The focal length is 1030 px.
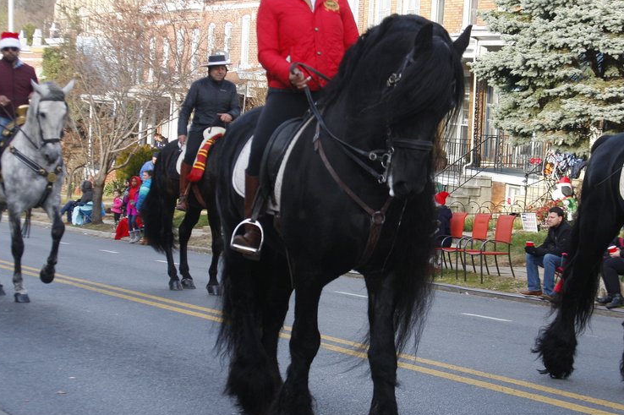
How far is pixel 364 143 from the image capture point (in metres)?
5.84

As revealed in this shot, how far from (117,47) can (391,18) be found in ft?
97.5

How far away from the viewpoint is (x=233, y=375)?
6927 millimetres

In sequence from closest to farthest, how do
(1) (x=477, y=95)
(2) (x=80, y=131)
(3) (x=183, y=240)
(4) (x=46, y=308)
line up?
(4) (x=46, y=308), (3) (x=183, y=240), (1) (x=477, y=95), (2) (x=80, y=131)

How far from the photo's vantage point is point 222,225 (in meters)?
7.68

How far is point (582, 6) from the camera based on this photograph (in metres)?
25.0

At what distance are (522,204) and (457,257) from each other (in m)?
9.87

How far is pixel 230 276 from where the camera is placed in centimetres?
729

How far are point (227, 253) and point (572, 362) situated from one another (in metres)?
3.15

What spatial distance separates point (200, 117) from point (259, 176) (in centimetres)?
755

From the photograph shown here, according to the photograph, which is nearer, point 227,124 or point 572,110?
point 227,124

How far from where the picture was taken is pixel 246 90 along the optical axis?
42642mm

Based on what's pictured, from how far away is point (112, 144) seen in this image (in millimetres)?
35117

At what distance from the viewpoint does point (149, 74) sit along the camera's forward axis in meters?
36.1

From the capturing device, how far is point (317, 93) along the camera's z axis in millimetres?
6646

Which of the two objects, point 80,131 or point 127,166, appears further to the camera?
point 80,131

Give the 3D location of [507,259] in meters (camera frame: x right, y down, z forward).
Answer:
(4.10, 1.08, 21.55)

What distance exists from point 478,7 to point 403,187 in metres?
32.2

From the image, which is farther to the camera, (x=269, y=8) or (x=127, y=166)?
(x=127, y=166)

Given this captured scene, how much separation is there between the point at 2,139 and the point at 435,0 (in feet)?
91.9

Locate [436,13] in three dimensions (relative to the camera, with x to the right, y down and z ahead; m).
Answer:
(4.67, -7.26, 38.73)

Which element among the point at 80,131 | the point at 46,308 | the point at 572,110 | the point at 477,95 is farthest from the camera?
the point at 80,131

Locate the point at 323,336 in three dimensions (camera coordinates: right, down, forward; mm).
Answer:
(116, 1316, 10493)
